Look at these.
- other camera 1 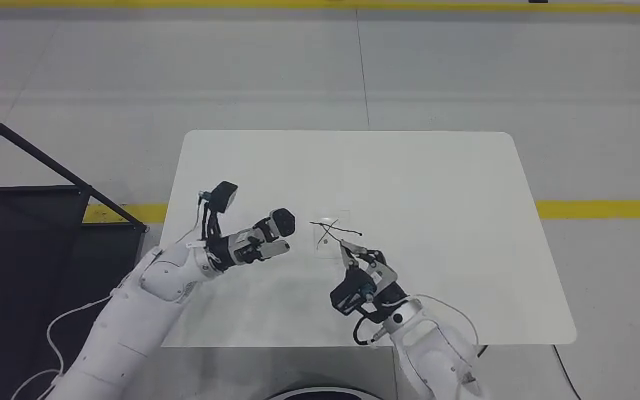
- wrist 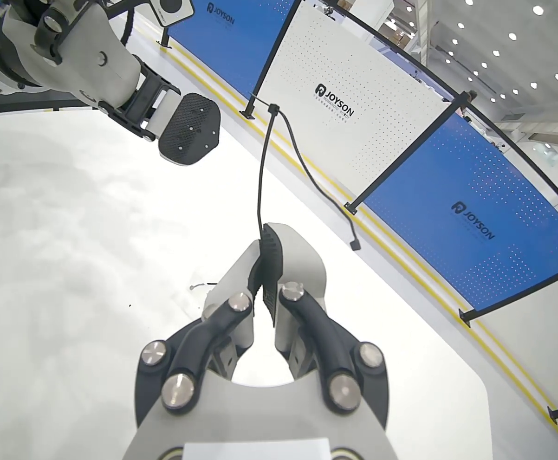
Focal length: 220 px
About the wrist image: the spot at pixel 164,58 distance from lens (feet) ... 6
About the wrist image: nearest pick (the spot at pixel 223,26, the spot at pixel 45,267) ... spot at pixel 45,267
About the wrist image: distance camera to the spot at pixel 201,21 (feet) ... 6
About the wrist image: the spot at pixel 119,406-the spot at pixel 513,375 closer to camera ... spot at pixel 119,406
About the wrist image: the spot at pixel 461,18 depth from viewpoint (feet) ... 15
